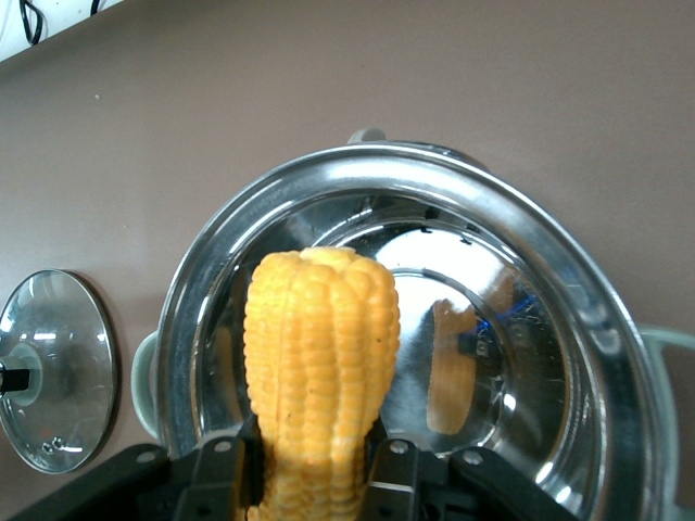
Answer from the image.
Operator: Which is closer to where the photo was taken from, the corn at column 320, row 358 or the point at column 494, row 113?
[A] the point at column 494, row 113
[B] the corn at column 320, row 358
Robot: B
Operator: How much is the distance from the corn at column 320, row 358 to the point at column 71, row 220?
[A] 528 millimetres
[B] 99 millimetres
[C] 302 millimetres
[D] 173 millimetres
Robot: A
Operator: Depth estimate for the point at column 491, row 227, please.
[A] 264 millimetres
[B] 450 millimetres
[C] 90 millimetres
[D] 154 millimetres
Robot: D
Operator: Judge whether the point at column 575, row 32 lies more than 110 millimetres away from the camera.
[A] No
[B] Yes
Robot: B
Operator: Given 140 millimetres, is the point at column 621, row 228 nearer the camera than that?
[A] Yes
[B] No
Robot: B
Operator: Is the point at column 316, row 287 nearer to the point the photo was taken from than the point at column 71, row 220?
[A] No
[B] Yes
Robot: B
